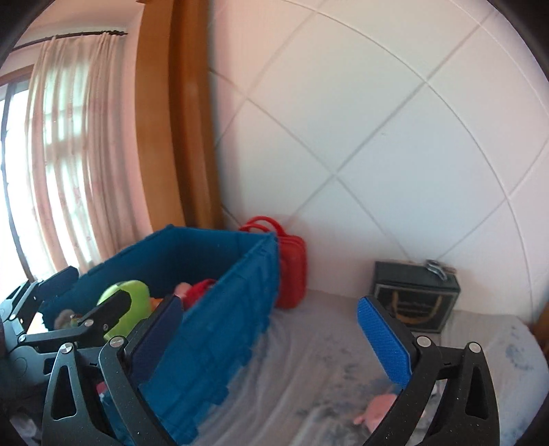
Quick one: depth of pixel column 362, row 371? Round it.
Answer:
Roughly 42 centimeters
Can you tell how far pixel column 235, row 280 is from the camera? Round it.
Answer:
Roughly 36 centimeters
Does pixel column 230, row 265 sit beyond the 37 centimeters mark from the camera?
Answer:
Yes
